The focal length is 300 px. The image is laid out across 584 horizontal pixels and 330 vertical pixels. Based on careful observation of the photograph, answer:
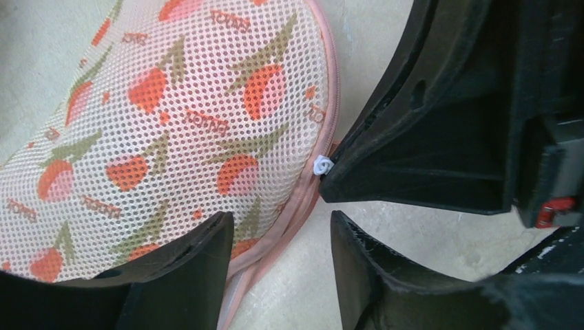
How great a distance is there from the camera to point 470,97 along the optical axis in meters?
0.08

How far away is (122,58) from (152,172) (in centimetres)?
6.4

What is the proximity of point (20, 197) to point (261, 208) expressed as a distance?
14.1 centimetres

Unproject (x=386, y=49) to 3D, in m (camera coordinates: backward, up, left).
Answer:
(-0.229, 0.093, -0.070)

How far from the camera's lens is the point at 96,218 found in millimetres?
159

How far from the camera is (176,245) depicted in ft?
0.31

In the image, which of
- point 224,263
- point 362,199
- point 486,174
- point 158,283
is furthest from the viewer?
point 362,199

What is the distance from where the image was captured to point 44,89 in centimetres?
20.7

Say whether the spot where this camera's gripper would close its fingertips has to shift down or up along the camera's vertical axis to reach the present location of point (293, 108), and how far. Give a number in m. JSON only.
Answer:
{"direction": "up", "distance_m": 0.053}

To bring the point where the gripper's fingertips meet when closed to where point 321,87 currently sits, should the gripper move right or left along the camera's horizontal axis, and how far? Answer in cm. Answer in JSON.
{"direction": "right", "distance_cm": 1.9}

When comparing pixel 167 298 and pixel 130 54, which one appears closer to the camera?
pixel 167 298

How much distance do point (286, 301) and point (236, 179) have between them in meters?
0.12

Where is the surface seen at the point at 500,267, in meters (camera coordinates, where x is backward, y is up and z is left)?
(-0.244, -0.082, -0.170)

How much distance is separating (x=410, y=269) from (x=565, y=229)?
0.863 feet

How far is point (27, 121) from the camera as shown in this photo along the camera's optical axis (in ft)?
0.68

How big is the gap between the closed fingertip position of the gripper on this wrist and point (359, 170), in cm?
4.6

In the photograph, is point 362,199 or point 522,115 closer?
point 522,115

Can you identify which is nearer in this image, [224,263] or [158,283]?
[158,283]

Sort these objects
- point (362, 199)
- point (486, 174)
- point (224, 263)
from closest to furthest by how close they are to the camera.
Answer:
point (486, 174), point (224, 263), point (362, 199)

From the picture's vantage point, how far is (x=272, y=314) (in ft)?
0.74

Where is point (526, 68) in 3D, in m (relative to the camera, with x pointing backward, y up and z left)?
(-0.066, 0.023, -0.052)

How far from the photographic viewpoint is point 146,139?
0.495ft

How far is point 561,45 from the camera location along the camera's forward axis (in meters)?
0.06

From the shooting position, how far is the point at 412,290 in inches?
1.77

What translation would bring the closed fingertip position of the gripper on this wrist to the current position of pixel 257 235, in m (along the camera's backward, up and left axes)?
(-0.018, -0.014, 0.014)

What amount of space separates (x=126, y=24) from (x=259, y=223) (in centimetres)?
13.7

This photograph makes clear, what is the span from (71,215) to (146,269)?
12.1cm
